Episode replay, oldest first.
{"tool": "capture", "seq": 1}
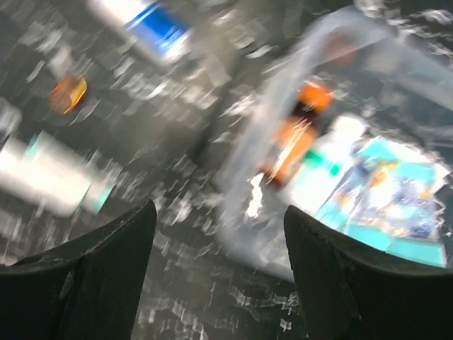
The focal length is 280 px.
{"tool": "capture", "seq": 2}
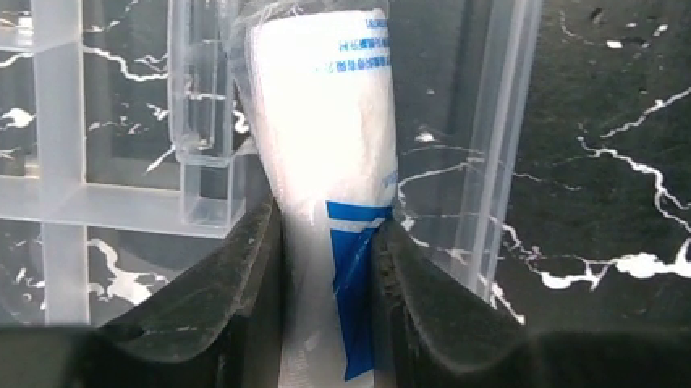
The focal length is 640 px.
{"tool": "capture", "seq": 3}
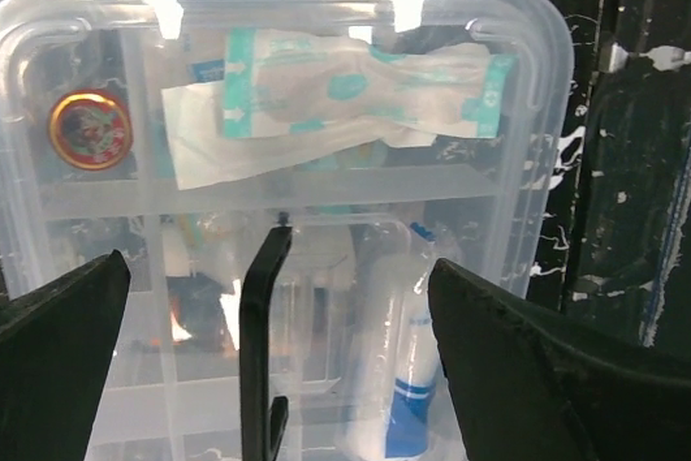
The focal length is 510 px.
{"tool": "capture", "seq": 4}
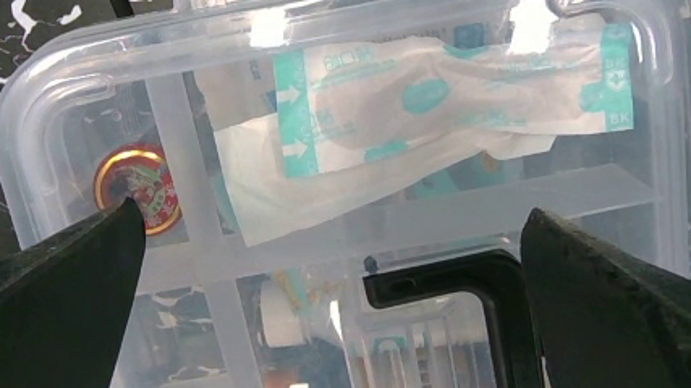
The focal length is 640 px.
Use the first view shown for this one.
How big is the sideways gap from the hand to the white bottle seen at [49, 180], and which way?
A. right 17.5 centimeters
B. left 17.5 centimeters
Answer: B.
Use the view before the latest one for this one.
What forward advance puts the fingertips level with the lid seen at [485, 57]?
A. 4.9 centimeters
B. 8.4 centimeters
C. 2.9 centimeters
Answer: A.
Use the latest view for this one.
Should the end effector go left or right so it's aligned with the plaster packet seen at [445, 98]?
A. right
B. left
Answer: A.
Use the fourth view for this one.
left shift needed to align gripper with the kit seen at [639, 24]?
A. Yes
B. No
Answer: B.
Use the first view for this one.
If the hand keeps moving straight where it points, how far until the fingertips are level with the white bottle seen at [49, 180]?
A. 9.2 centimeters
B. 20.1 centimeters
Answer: A.
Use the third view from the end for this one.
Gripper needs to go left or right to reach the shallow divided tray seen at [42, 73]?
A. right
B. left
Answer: B.
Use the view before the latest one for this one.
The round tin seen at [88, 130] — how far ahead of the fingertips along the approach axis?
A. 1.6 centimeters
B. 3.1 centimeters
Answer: B.
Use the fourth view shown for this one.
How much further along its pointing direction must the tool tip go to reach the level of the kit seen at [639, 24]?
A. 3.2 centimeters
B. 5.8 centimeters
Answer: A.
